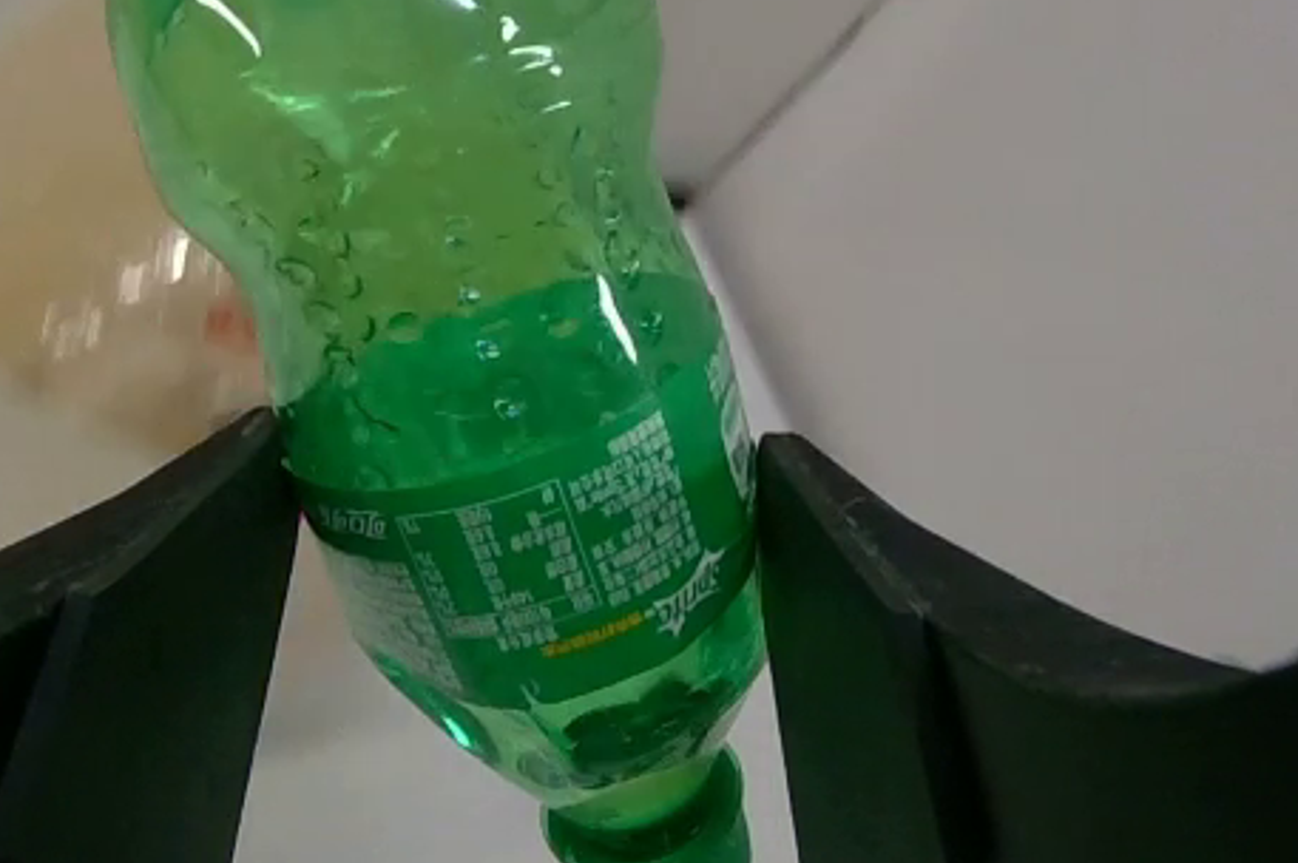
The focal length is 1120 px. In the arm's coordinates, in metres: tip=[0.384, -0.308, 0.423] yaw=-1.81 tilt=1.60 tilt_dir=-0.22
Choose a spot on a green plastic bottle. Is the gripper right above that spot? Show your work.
Green plastic bottle: at (478, 322)
Where the gripper would land: (525, 453)
Offset right in the picture ~ -0.021 m
Offset up in the picture ~ -0.006 m, ignoring height (the point only appears above the landing spot because of the viewpoint)
Picture right, in the arm's axes = (cos(yaw), sin(yaw)) = (cos(-1.81), sin(-1.81)) = (-0.237, -0.972)
Picture up, in the arm's axes = (-sin(yaw), cos(yaw)) = (0.972, -0.237)
Move = offset right * picture right + offset up * picture up = -0.021 * (-0.237, -0.972) + (-0.006) * (0.972, -0.237) = (-0.001, 0.022) m
Target = tip + move = (0.384, -0.308) + (-0.001, 0.022) = (0.383, -0.286) m
Distance to move = sqrt((-0.001)**2 + 0.022**2) = 0.022 m
Lined up (within 0.02 m)? 0.022 >= 0.02, so no
